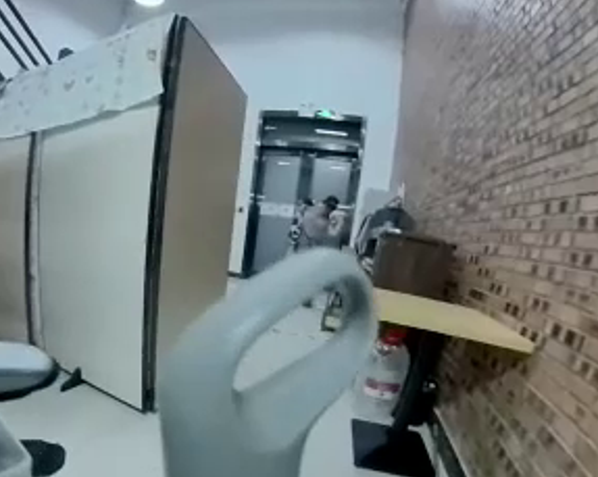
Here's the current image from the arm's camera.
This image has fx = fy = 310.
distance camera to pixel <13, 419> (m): 0.86
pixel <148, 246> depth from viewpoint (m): 1.18
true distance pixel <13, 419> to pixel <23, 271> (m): 0.86
